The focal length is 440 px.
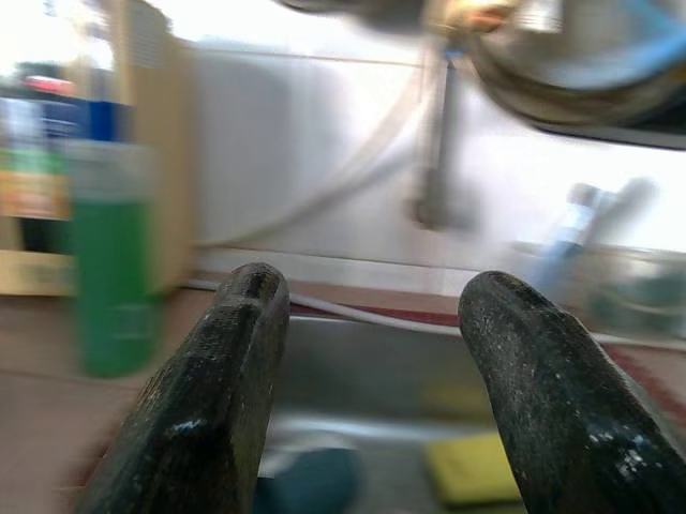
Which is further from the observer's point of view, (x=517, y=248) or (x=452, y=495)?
(x=517, y=248)

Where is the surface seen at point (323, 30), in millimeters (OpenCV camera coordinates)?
(-26, -254, 489)

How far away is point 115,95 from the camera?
1.116 feet

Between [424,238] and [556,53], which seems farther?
[424,238]

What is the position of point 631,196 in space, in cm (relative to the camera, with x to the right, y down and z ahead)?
(33.8, -6.8, 50.8)

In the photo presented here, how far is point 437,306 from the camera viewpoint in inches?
20.23

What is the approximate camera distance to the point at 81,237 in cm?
28.9

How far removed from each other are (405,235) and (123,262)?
1.078 feet

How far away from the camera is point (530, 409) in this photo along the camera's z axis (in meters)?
0.071

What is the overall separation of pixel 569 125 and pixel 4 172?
54.1 centimetres

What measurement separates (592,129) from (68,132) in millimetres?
514

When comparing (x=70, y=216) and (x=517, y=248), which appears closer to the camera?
(x=70, y=216)

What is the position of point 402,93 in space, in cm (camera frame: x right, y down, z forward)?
(6.5, -18.4, 49.5)

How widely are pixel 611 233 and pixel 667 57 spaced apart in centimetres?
20.3

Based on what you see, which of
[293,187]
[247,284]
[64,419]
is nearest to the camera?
[247,284]

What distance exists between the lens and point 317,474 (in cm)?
36.4

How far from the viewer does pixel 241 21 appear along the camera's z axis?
0.493 meters

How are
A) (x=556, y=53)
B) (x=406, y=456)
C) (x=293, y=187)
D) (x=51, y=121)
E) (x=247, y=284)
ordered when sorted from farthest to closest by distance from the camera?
(x=293, y=187), (x=406, y=456), (x=556, y=53), (x=51, y=121), (x=247, y=284)

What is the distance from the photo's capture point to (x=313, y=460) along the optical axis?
36.9cm

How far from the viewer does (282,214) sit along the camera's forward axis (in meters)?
0.533

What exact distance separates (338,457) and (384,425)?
12.3 centimetres

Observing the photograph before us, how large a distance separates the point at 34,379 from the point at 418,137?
42.7cm

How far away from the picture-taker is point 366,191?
52.3 cm
